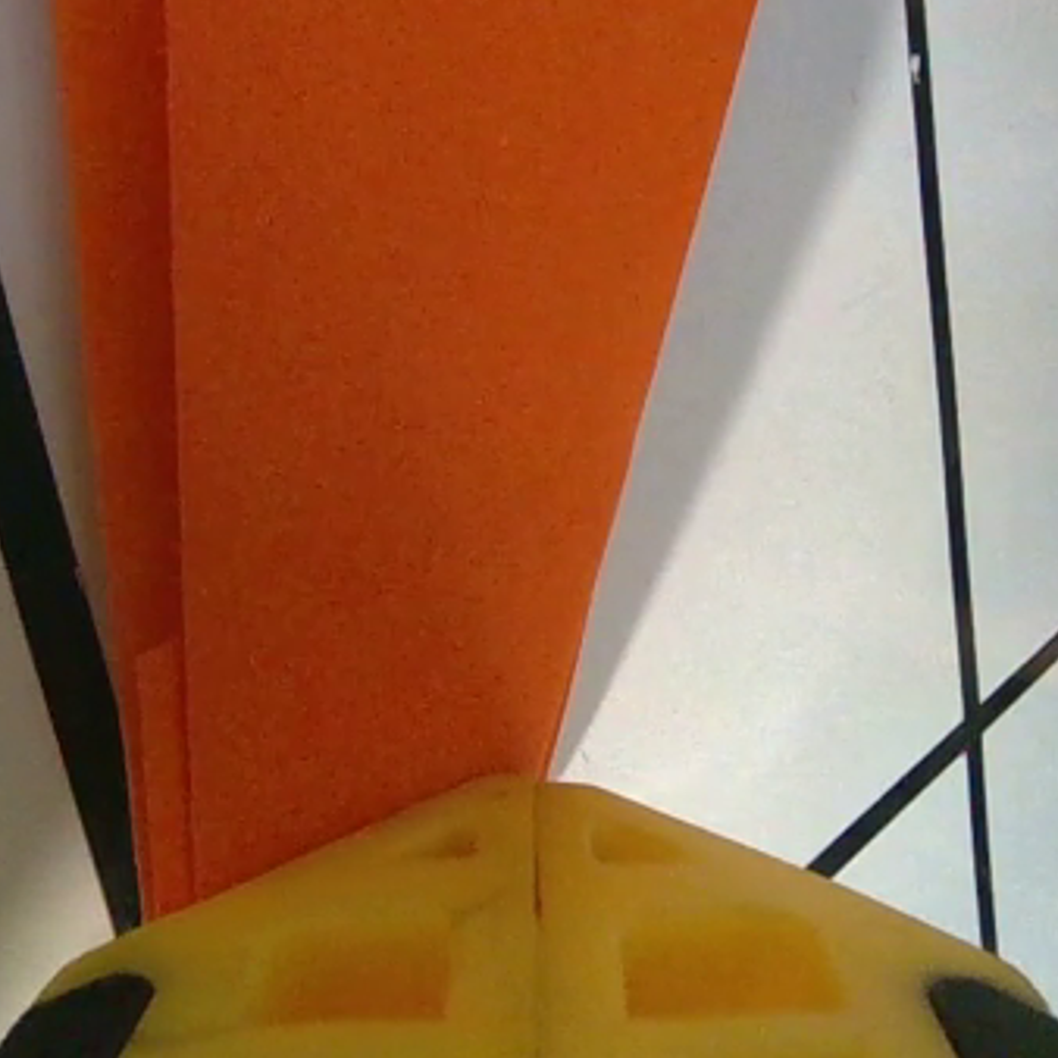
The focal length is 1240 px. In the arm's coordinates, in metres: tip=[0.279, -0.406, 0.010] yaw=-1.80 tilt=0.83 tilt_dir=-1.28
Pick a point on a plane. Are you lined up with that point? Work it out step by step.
Plane: at (446, 264)
Where the gripper would land if it went straight down: (490, 832)
Offset right in the image ≈ -0.009 m
Offset up in the image ≈ 0.043 m
Image right, in the arm's axes = (cos(yaw), sin(yaw)) = (cos(-1.80), sin(-1.80)) = (-0.227, -0.974)
Image up, in the arm's axes = (-sin(yaw), cos(yaw)) = (0.974, -0.227)
Move = offset right · image right + offset up · image up = -0.009 · (-0.227, -0.974) + 0.043 · (0.974, -0.227) = (0.044, -0.001) m
New position = tip + move = (0.279, -0.406) + (0.044, -0.001) = (0.323, -0.407) m
Distance to move = √(0.044² + (-0.001)²) = 0.044 m
Lined up (within 0.02 m)? 0.044 ≥ 0.02, so no
